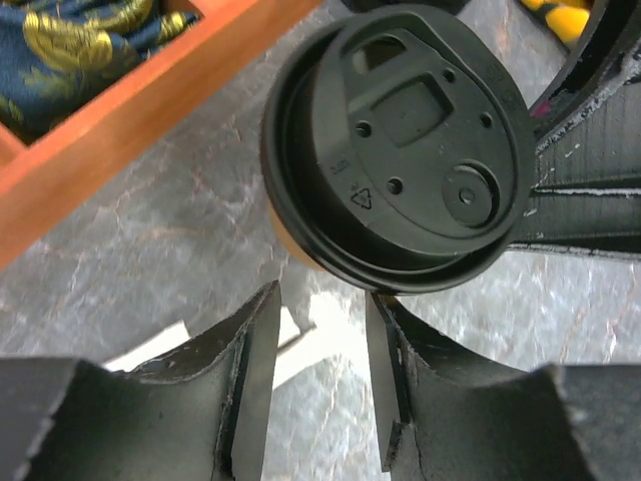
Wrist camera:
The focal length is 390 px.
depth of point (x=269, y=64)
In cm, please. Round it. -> Roughly 21 cm.
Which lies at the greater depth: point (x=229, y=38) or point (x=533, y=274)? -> Point (x=533, y=274).
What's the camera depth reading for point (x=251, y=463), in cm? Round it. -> Roughly 9 cm.
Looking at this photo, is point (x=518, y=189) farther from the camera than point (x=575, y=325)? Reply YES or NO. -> NO.
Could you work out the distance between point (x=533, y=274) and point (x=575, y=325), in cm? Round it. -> Roughly 4 cm.
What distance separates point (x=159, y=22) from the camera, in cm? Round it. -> Roughly 15 cm.
